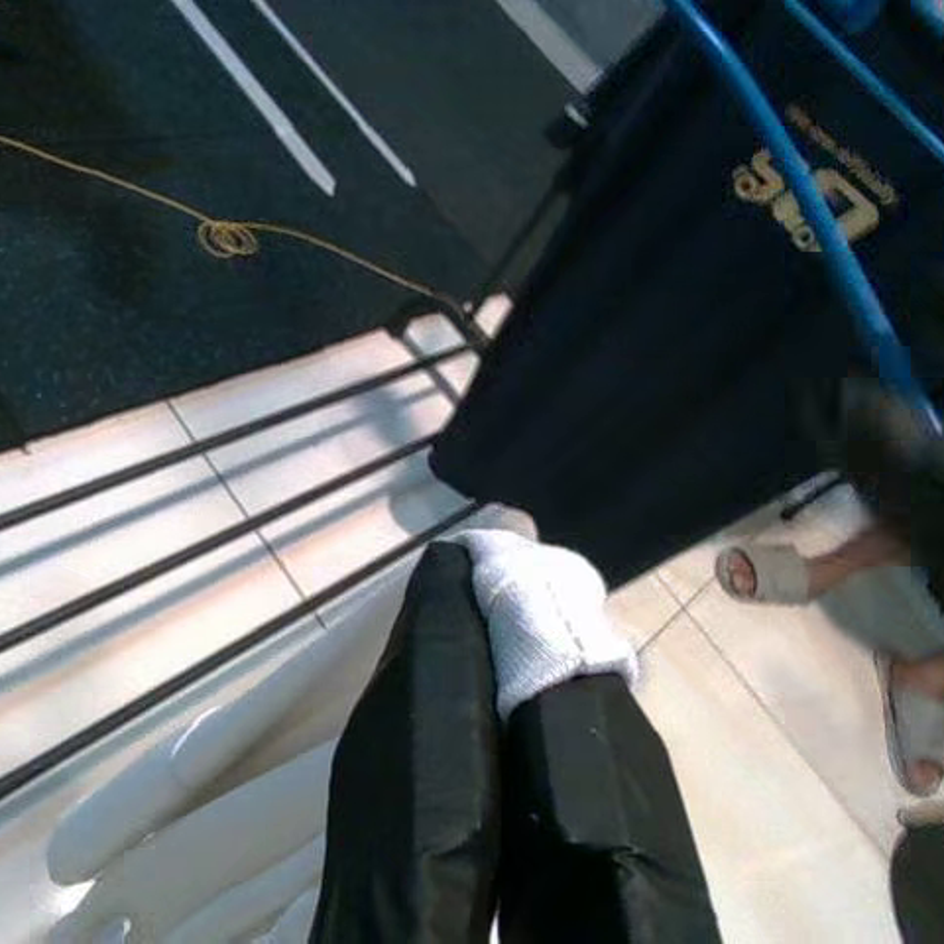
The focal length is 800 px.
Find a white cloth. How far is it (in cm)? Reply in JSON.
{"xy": [539, 594], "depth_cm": 7.9}
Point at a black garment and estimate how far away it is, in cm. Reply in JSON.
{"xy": [614, 388], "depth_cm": 86.2}
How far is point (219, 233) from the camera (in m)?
1.195
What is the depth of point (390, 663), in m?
0.078
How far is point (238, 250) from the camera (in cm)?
119.7
